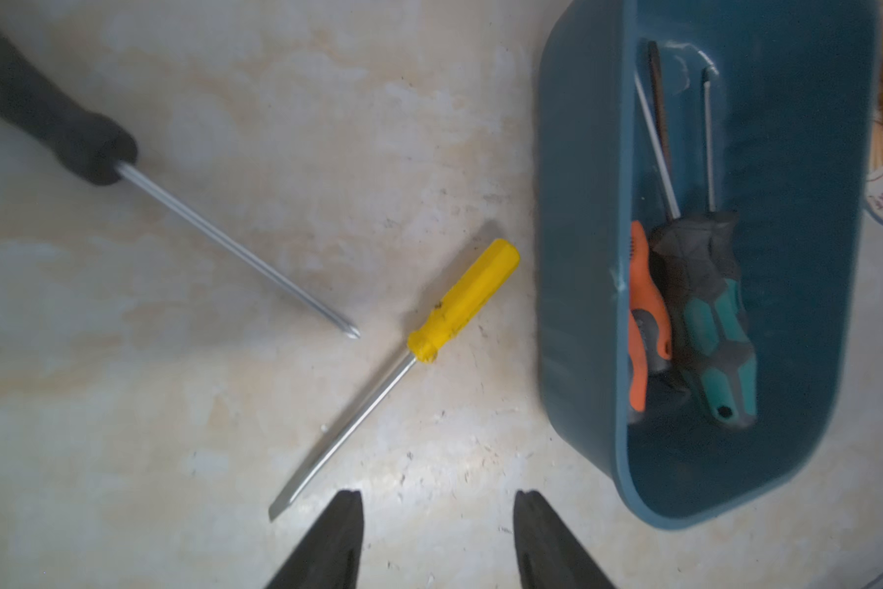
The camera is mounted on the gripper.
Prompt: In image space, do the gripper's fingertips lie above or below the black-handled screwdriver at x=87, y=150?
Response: below

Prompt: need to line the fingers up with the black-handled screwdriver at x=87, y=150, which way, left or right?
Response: left

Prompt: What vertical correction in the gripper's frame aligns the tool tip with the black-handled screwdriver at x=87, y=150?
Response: up 8.3 cm

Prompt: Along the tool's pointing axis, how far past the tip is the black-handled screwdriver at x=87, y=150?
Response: 5.1 cm

